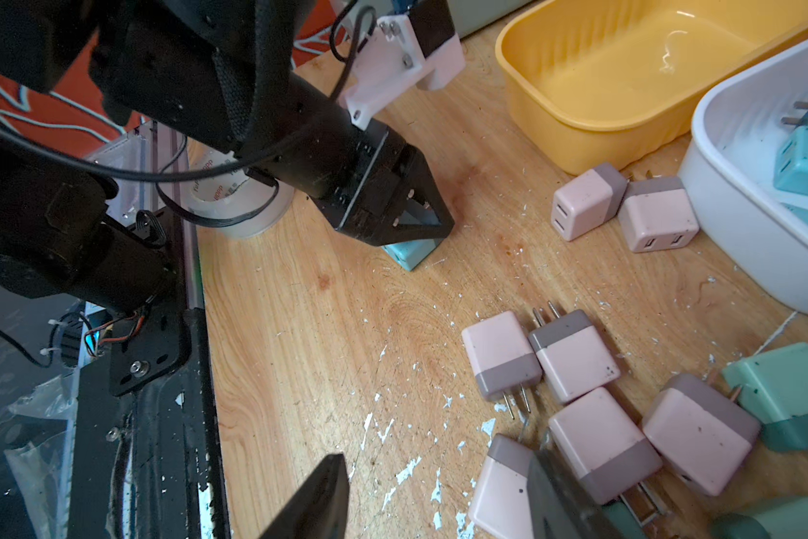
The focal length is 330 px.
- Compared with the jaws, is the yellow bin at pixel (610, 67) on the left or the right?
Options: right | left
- right
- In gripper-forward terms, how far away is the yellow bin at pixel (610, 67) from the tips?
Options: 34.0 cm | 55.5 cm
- 34.0 cm
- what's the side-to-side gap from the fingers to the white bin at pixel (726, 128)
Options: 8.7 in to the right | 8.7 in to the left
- 8.7 in to the right
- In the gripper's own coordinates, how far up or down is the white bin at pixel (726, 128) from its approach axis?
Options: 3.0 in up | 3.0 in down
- 3.0 in up
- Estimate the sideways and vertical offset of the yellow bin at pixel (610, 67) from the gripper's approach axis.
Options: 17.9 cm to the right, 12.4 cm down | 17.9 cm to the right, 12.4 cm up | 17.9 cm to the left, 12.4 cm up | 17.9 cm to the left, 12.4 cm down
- 17.9 cm to the right, 12.4 cm up
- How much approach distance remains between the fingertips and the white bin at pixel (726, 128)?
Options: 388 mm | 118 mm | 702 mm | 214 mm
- 214 mm
